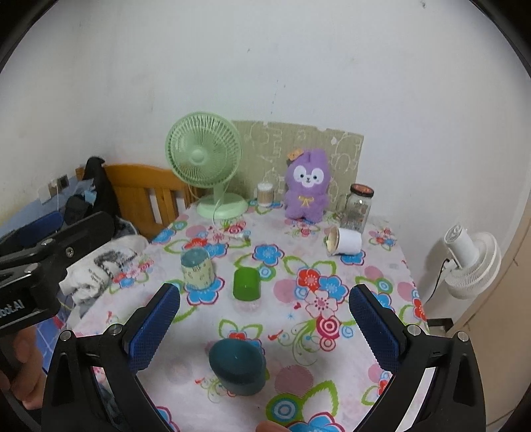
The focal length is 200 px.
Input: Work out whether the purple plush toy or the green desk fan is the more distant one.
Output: the purple plush toy
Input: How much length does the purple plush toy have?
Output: approximately 0.216m
